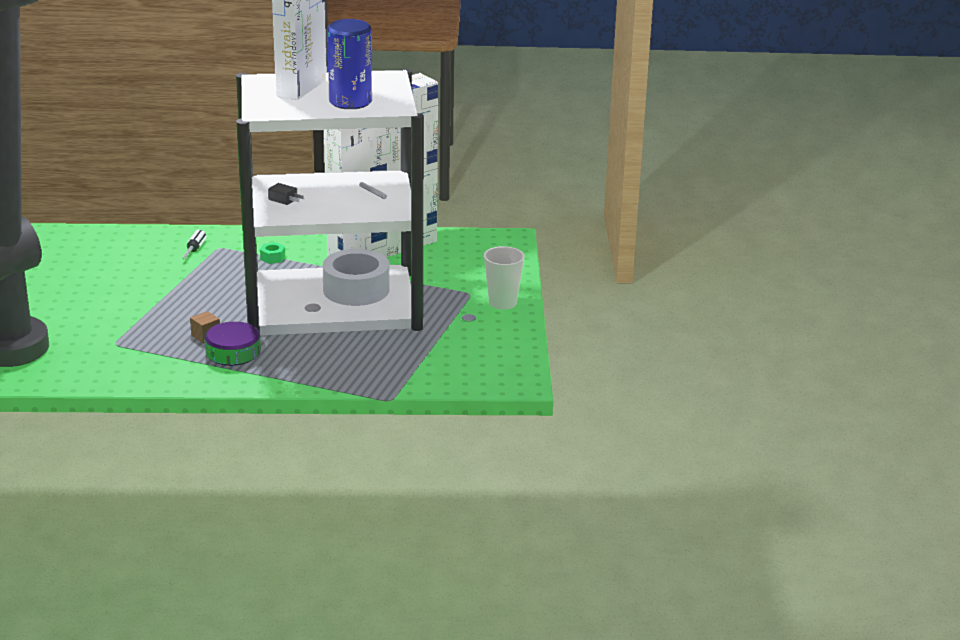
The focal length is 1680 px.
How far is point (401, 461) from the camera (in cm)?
350.3
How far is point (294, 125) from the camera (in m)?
2.493
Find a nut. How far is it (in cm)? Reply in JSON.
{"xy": [272, 253], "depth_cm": 286.4}
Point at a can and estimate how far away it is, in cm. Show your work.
Location: (349, 63)
Opposite edges: (349, 19), (350, 109)
Apparent size = sqrt((350 - 349)**2 + (109 - 19)**2) = 90 px
Actual size ~ 13.3 cm
Depth = focal length * actual size / apparent size = 1680 * 13.3 / 90 = 248.3 cm
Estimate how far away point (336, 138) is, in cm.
274.6
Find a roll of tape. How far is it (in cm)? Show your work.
Location: (355, 277)
Opposite edges: (323, 277), (388, 277)
Apparent size = 388 - 323 = 65 px
Actual size ~ 10.4 cm
Depth = focal length * actual size / apparent size = 1680 * 10.4 / 65 = 268.8 cm
